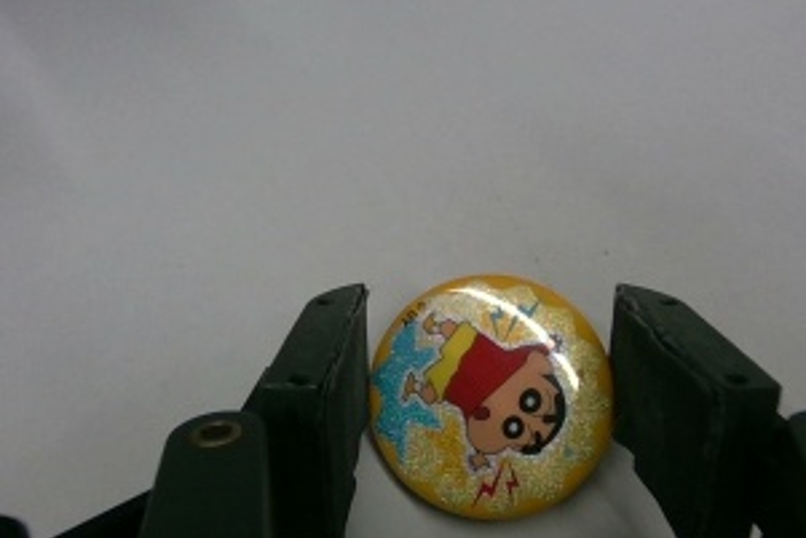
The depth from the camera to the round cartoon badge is 3 inches.
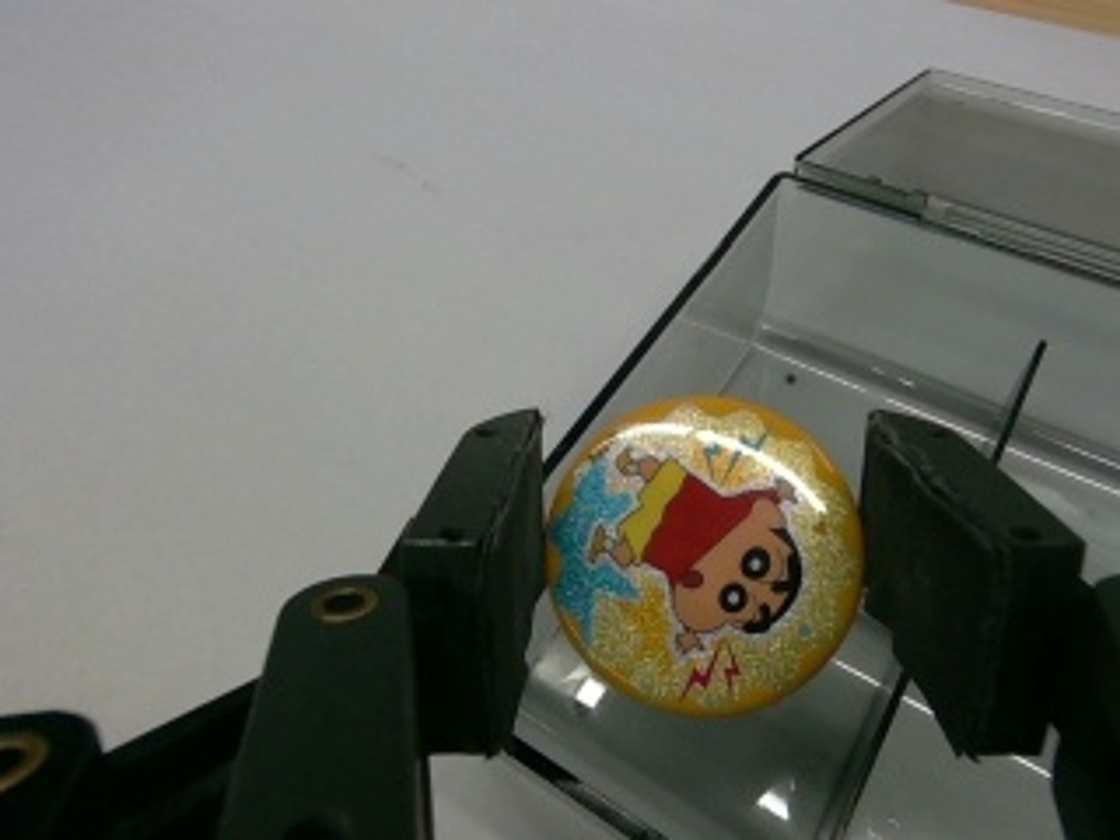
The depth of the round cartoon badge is 3 inches.
